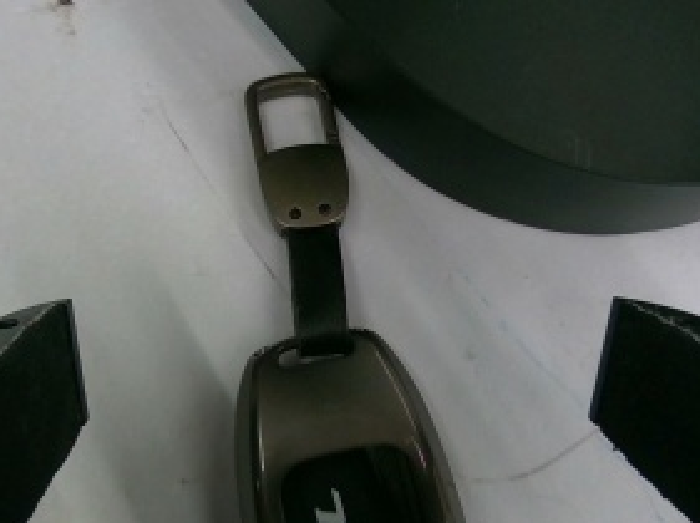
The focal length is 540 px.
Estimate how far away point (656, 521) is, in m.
0.12
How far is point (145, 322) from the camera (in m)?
0.13
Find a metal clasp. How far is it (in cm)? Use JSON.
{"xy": [302, 170], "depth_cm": 12.5}
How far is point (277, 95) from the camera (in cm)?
13.5
